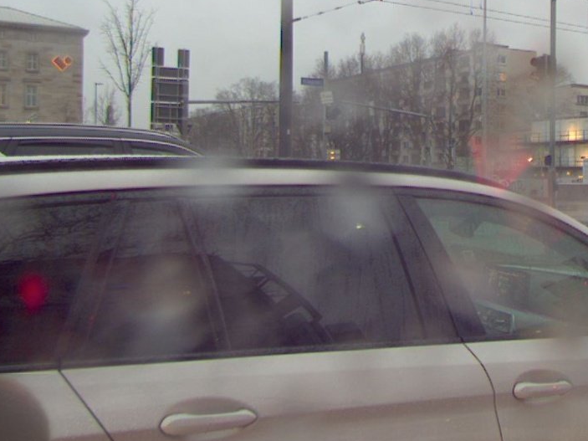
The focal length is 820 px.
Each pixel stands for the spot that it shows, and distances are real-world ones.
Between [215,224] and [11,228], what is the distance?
0.51 m

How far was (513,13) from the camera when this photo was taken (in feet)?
48.0

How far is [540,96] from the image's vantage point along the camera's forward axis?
50.6 ft

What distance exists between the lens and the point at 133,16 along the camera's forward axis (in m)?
22.3

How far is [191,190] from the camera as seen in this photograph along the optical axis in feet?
7.12

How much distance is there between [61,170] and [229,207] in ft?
1.40

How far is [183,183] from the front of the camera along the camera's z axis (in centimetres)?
214

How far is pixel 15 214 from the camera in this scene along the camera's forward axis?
2.02 meters

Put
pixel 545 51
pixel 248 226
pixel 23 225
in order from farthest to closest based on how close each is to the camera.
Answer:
pixel 545 51, pixel 248 226, pixel 23 225

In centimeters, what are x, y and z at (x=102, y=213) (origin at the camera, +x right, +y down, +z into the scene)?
(-47, -2, 208)

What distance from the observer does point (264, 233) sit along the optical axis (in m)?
2.33

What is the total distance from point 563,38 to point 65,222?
46.1 feet

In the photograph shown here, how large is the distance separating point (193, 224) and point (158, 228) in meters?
0.11

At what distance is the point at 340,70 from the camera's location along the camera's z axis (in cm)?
2316

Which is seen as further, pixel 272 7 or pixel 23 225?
pixel 272 7

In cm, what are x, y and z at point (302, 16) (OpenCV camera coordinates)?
(24, -551, 2296)

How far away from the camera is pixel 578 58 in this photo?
574 inches

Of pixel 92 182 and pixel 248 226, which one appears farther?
pixel 248 226

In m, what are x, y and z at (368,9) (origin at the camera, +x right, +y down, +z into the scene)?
(2.10, -5.73, 22.87)

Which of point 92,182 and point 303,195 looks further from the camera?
point 303,195

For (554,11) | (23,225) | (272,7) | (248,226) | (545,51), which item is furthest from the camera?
(272,7)

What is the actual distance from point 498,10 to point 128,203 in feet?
44.8

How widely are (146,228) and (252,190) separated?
298 mm
